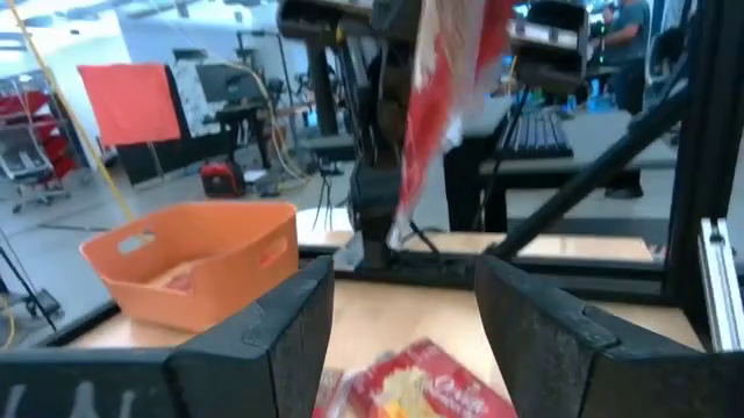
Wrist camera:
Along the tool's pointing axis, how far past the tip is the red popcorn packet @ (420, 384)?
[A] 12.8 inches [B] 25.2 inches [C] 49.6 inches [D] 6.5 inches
[D] 6.5 inches
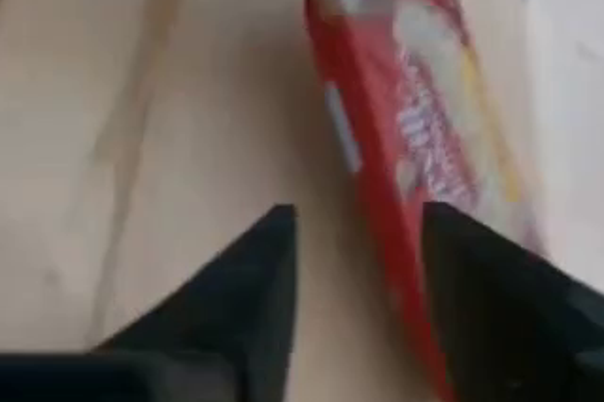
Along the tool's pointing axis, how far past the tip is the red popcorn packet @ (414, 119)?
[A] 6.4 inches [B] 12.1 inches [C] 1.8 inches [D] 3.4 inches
[D] 3.4 inches
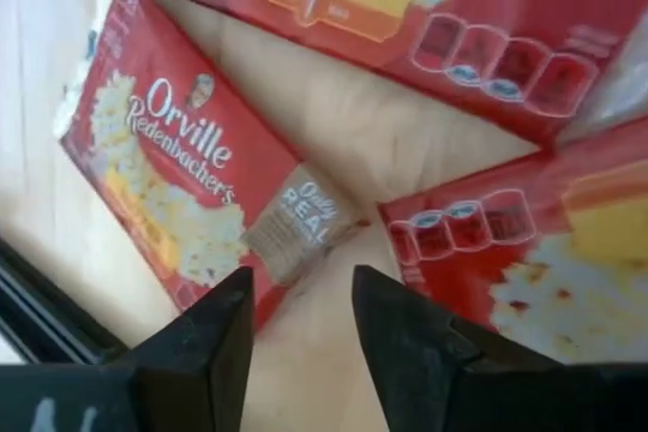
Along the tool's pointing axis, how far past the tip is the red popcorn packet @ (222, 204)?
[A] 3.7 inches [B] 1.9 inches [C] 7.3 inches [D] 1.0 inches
[B] 1.9 inches
